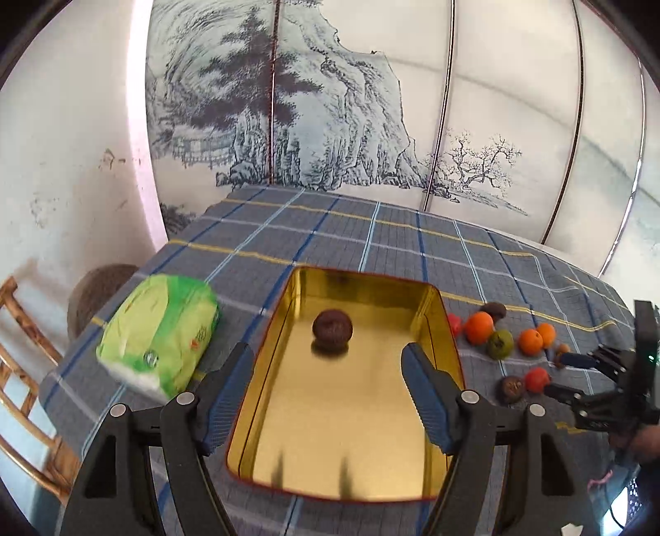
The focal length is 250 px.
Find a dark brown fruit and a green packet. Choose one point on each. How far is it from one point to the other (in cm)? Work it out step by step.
Dark brown fruit: at (333, 326), depth ~ 25.6 cm
Green packet: at (154, 341), depth ~ 18.6 cm
Offset in the image plane ~ 16.2 cm
Depth offset = 25.6 - 18.6 = 7.0 cm
Distance = sqrt(offset in the image plane**2 + depth offset**2) = sqrt(16.2**2 + 7.0**2) = 17.6 cm
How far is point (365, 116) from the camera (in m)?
0.596
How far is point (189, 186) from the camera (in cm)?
76.4
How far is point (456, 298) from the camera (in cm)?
34.7
